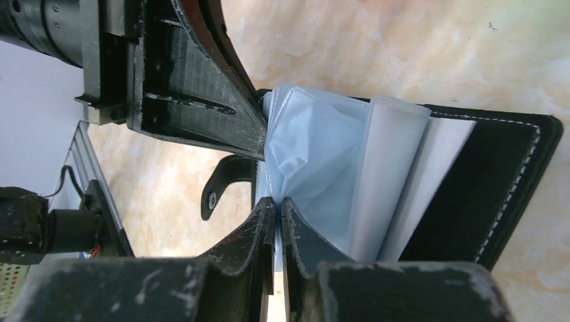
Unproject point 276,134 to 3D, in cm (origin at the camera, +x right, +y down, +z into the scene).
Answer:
(-0.4, -1.4, 14.4)

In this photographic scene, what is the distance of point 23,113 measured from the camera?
56.4 centimetres

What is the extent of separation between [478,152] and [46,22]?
0.23m

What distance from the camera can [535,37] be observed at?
13.6 cm

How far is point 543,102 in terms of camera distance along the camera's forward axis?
13.1 cm

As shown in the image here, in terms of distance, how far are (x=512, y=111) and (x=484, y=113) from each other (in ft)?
0.04

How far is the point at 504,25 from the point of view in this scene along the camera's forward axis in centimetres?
14.5

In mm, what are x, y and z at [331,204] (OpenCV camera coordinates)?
(23, 21, 146)

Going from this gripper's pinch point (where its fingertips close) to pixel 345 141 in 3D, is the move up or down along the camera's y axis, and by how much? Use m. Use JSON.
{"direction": "up", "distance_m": 0.031}

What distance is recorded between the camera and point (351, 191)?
146 mm

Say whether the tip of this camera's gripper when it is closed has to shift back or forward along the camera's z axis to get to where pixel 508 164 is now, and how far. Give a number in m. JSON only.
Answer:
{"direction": "back", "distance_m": 0.018}

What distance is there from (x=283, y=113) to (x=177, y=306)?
0.12 metres

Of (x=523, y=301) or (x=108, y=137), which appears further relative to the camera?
(x=108, y=137)

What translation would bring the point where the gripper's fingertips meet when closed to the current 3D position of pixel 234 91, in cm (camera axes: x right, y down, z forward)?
(-2.2, -5.8, 0.4)

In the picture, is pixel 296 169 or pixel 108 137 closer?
pixel 296 169

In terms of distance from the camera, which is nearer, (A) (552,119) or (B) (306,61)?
(A) (552,119)

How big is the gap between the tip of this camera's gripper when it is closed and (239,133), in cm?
4.4

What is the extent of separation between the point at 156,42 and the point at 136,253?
1.032 ft

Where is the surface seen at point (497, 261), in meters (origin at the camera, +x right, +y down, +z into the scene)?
(0.099, 0.046, 0.134)

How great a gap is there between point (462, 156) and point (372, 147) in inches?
1.96

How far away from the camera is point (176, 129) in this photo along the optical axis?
170mm

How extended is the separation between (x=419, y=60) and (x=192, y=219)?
24.8cm

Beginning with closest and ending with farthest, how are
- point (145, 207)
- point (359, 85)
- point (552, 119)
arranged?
point (552, 119) < point (359, 85) < point (145, 207)

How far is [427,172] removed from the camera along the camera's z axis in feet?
0.47

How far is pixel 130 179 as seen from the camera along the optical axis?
16.48 inches

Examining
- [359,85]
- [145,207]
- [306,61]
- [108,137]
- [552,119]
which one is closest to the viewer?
[552,119]

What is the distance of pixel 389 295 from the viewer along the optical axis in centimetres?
3.1
